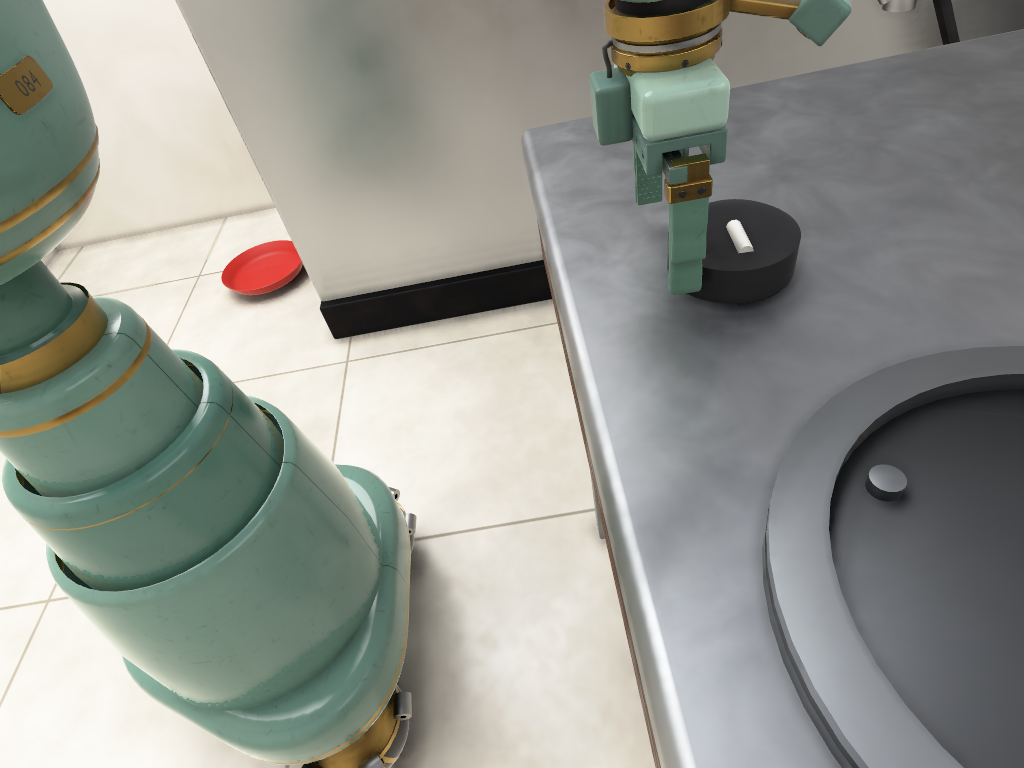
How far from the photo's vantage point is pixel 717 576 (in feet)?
0.991

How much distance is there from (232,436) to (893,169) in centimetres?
69.9

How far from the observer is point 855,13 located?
1322mm

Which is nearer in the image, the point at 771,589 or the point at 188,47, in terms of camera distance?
the point at 771,589

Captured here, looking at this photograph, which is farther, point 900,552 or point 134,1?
point 134,1

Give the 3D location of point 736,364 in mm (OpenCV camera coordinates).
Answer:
(144, -12, 396)

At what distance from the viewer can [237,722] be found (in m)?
0.827

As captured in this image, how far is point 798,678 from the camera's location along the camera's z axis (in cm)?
25.6

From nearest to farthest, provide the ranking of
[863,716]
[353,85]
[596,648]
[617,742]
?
[863,716]
[617,742]
[596,648]
[353,85]

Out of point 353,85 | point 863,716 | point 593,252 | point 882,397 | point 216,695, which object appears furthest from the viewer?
point 353,85

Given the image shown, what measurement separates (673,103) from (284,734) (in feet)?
2.829

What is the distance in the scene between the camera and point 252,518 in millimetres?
710

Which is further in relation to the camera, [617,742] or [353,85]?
[353,85]

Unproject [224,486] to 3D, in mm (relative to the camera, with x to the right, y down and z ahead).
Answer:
(-317, 113, 682)

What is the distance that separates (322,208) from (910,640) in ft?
4.992

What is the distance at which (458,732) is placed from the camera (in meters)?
1.013

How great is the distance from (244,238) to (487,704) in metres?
1.924

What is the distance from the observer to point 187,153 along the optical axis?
2.264 metres

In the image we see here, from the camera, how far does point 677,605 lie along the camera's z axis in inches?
11.63

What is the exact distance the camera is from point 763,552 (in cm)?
30.2

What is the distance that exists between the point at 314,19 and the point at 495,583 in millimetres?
1173

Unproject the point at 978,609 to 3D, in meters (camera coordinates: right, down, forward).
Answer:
(0.194, 0.094, 0.258)

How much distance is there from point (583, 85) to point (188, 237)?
1736 millimetres
